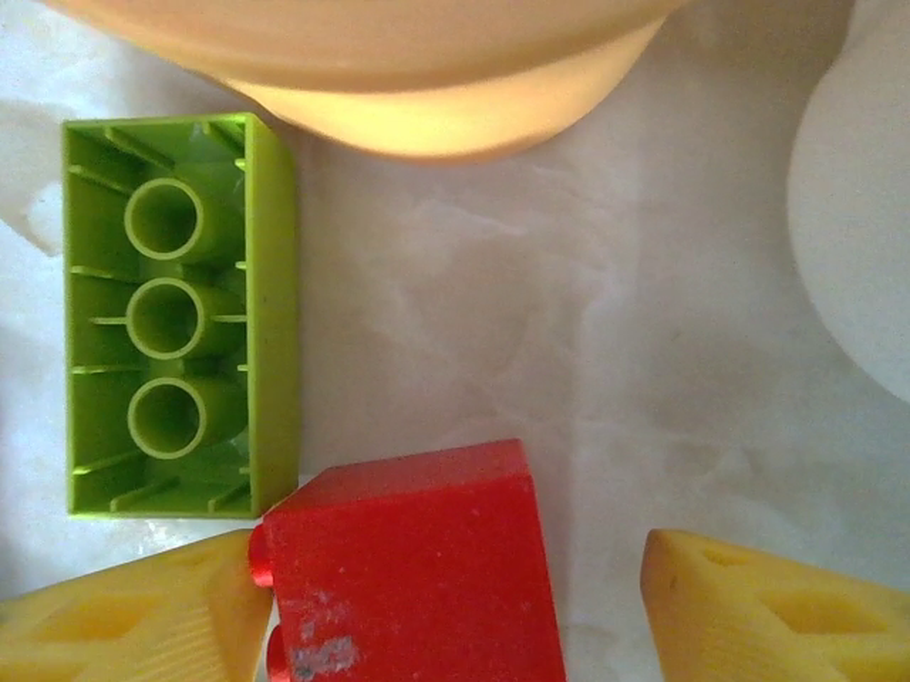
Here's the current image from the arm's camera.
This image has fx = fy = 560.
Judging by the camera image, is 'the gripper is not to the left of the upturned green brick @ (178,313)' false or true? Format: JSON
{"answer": "true"}
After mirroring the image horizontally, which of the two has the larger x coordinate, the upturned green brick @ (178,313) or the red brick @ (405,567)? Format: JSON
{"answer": "the upturned green brick"}
